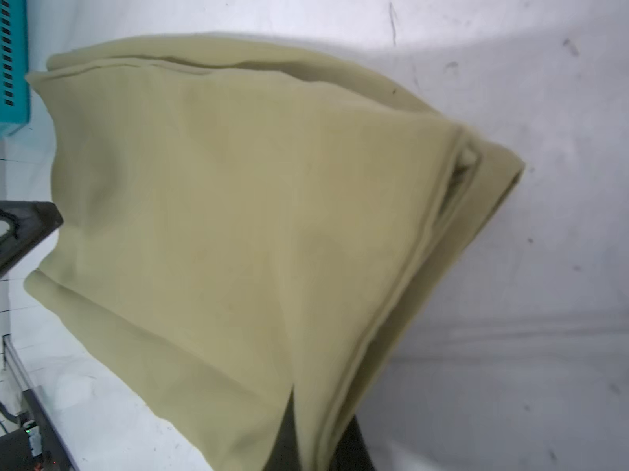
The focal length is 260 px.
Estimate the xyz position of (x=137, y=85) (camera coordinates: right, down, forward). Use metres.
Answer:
(-0.106, -0.084, 0.160)

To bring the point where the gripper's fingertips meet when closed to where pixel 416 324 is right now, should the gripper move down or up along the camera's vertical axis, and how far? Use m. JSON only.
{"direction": "up", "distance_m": 0.021}

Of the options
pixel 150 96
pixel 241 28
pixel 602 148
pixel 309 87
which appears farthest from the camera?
pixel 150 96

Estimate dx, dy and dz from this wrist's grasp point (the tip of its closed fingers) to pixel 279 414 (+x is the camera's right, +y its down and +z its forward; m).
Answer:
(-0.015, 0.024, 0.022)

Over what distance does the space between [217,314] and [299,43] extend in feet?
0.382

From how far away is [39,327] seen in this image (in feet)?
1.283

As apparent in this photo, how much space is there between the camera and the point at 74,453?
0.317m

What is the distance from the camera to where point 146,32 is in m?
0.172

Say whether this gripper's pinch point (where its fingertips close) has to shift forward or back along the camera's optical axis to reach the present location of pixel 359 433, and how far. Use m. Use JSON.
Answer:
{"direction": "back", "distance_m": 0.027}

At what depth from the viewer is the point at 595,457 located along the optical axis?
0.068 m

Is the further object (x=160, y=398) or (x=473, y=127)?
(x=160, y=398)

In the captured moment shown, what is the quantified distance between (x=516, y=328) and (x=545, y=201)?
0.035 metres

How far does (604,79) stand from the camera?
64 millimetres

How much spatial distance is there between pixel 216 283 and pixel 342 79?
3.80 inches

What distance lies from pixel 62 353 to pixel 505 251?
46.5cm

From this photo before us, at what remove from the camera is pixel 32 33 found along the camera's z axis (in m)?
0.347

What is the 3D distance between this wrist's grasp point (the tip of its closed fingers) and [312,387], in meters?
0.014

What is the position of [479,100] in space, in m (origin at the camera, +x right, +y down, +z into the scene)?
(0.049, -0.038, 0.078)

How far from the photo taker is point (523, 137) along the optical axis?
7.3 centimetres

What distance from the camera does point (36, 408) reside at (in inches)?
15.41

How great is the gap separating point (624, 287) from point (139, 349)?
0.228 metres

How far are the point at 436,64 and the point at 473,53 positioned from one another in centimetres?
1.0

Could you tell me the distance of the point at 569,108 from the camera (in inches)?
2.65

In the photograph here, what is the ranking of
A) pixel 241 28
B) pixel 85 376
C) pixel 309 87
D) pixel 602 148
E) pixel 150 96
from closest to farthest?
pixel 602 148
pixel 309 87
pixel 241 28
pixel 150 96
pixel 85 376

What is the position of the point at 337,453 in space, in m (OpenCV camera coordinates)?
(0.005, 0.047, 0.061)

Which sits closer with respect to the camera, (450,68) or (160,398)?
(450,68)

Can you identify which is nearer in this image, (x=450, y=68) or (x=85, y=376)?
(x=450, y=68)
